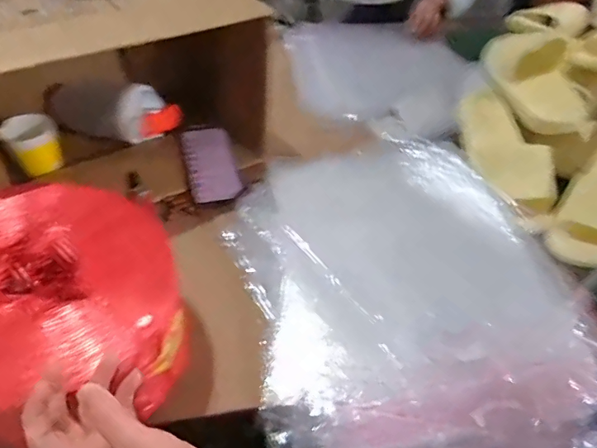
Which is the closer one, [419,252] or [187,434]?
[187,434]

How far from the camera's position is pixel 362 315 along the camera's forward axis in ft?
1.759

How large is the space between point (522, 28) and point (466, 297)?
623 millimetres

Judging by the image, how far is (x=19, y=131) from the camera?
0.675 metres

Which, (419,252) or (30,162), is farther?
(30,162)

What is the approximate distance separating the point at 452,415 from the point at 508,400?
0.070 m

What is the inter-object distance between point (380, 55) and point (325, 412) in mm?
888

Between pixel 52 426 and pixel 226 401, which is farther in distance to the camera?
pixel 226 401

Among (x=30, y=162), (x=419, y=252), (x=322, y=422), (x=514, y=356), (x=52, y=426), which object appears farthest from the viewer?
(x=30, y=162)

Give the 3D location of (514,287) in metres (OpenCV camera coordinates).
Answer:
(0.267, 0.078, 0.572)

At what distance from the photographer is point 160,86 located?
87.2 centimetres

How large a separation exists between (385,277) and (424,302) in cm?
5.5

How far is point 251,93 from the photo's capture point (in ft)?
2.420

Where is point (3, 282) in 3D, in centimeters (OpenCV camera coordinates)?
(-29.9, 5.9, 45.8)

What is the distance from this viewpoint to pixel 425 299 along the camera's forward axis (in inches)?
21.52

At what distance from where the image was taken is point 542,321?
0.550m

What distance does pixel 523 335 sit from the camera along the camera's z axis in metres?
0.538

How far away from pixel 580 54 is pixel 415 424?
67.0 cm

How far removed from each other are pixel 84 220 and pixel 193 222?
216 mm

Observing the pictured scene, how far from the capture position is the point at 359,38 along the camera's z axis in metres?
1.117

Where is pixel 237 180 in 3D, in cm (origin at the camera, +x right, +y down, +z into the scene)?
(-9.7, -6.8, 73.4)

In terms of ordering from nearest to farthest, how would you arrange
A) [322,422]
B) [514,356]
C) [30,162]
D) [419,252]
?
1. [322,422]
2. [514,356]
3. [419,252]
4. [30,162]

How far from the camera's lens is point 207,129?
776 millimetres
